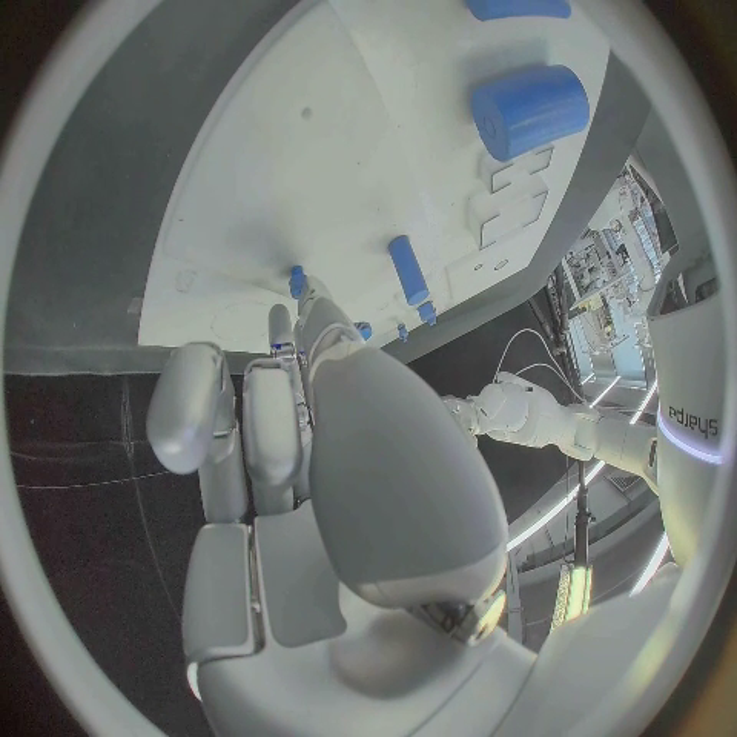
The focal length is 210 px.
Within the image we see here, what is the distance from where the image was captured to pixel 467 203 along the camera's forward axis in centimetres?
13.2

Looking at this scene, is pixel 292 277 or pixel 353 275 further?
pixel 353 275

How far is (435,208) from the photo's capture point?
128 millimetres

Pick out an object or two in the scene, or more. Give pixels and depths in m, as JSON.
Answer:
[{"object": "small blue peg", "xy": [298, 280], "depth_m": 0.122}]

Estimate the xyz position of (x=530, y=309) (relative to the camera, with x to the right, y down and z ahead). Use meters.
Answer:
(0.640, -0.174, 0.614)

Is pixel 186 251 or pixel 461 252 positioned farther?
pixel 461 252

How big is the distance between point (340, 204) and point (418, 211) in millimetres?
60

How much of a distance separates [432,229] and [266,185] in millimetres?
127

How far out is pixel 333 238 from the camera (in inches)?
4.82

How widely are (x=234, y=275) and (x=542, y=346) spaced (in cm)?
89.5

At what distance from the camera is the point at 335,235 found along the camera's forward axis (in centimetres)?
12.1

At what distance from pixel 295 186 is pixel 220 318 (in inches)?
4.91

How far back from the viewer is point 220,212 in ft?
0.244

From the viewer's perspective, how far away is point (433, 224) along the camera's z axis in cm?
14.4

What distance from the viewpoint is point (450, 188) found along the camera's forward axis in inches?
4.52

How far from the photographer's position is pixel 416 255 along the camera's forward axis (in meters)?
0.174

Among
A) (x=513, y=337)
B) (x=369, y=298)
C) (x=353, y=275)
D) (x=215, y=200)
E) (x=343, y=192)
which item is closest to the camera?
(x=215, y=200)

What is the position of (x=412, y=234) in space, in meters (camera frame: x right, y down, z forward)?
(0.040, -0.083, 0.147)
